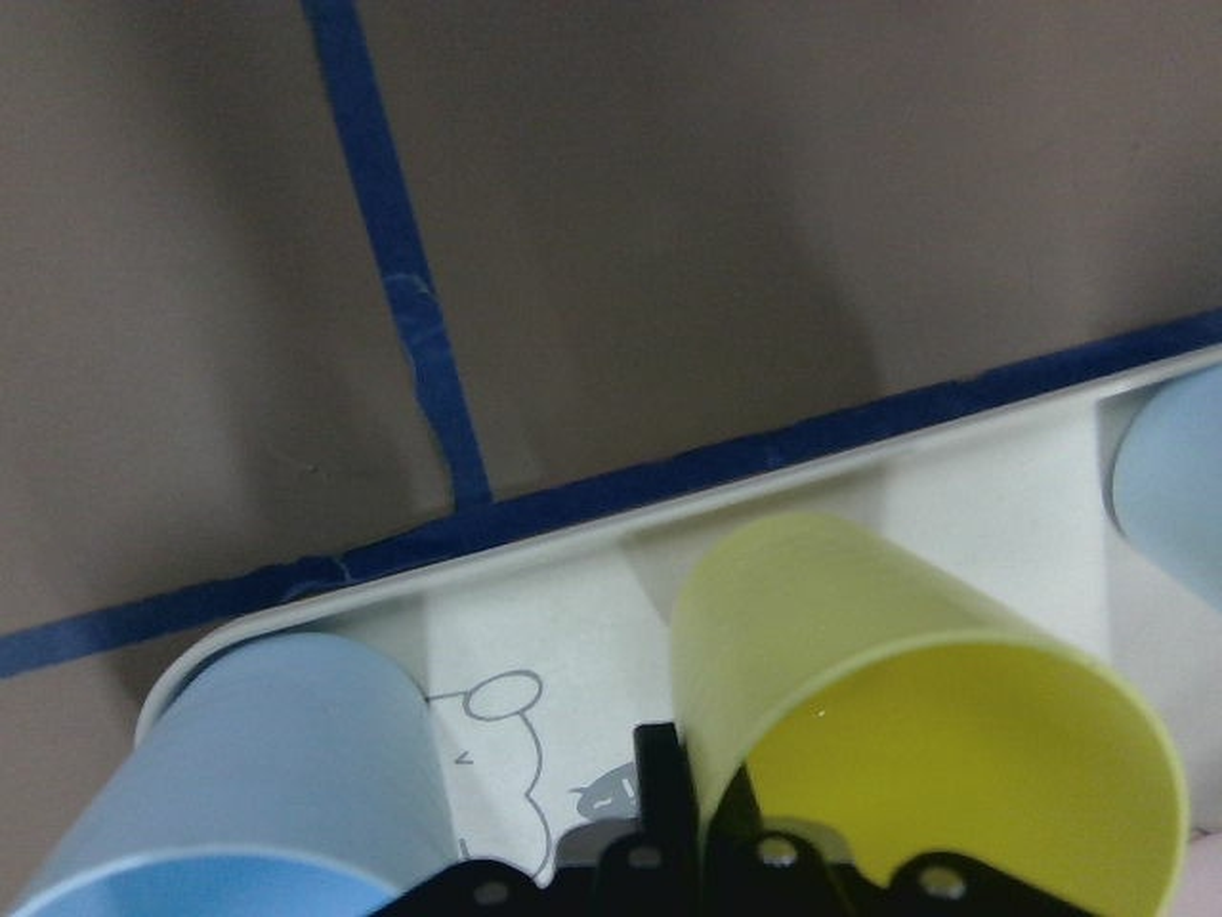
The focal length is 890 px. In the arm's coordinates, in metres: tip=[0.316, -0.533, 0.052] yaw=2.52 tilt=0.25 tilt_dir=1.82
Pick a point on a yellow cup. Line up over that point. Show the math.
Yellow cup: pixel (892, 707)
Spot straight below the gripper: (623, 637)
Error right in the image ≈ 0.056 m
Error up in the image ≈ -0.010 m
Image right, in the arm's axes = (cos(yaw), sin(yaw)) = (cos(2.52), sin(2.52)) = (-0.813, 0.582)
Image up, in the arm's axes = (-sin(yaw), cos(yaw)) = (-0.582, -0.813)
Move = error right · image right + error up · image up = 0.056 · (-0.813, 0.582) + (-0.010) · (-0.582, -0.813) = (-0.040, 0.041) m
Target = tip + move = (0.316, -0.533) + (-0.040, 0.041) = (0.276, -0.492) m
Distance to move = √((-0.040)² + 0.041²) = 0.057 m
Lined up before moving (within 0.02 m)? 0.057 ≥ 0.02, so no
